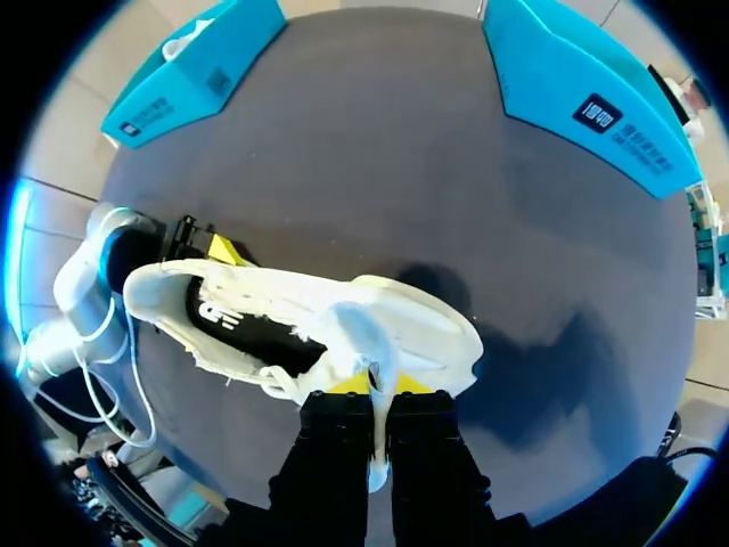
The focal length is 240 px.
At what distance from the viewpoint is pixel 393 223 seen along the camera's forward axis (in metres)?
0.215

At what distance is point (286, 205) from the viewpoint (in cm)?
22.4

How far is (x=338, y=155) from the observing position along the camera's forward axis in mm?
223

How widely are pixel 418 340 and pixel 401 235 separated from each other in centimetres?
11.2

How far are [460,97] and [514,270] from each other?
0.216m

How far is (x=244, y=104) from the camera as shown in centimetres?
23.9

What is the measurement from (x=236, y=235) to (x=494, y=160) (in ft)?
0.957

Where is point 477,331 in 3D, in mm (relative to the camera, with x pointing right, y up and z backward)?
(90, -47, -205)

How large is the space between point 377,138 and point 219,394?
0.349m

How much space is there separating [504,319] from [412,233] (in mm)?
119

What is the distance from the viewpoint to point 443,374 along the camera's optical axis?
0.132 metres

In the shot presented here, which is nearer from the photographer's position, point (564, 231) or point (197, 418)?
point (564, 231)

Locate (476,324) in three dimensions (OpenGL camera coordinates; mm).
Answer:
(88, -40, -205)

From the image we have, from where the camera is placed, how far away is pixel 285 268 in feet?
0.724

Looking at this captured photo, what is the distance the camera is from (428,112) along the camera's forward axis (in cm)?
21.9

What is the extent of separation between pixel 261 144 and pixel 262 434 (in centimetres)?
34.8

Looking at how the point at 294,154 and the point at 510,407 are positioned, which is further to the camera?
the point at 294,154

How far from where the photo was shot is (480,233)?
0.209m

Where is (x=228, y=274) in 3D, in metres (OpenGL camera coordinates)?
(-0.114, 0.005, -0.154)

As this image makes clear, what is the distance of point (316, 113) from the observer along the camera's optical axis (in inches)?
8.98
